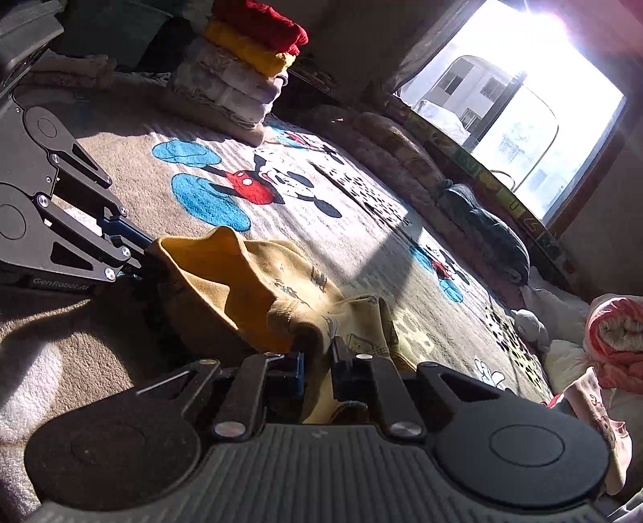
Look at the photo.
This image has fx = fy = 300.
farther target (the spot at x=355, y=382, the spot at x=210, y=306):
the spot at x=210, y=306
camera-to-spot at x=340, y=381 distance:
9.3 centimetres
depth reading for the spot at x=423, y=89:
154.2 centimetres
